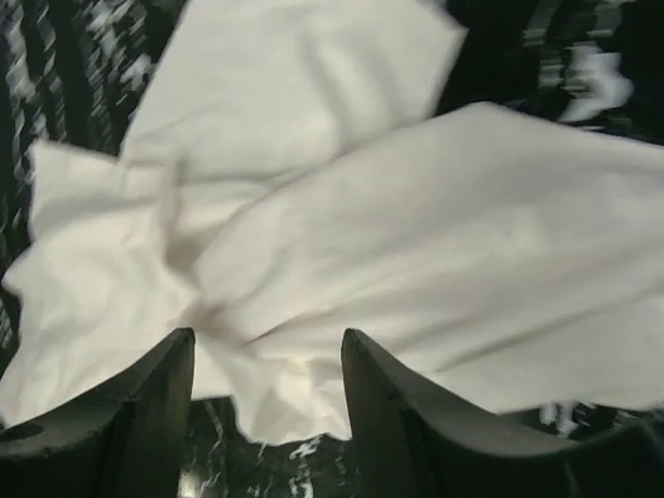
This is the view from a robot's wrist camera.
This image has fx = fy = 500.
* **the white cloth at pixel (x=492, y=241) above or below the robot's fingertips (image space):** above
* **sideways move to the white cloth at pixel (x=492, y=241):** 13.3 centimetres right
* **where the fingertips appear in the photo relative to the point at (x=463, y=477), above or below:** above
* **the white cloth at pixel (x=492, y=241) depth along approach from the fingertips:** 12.1 centimetres
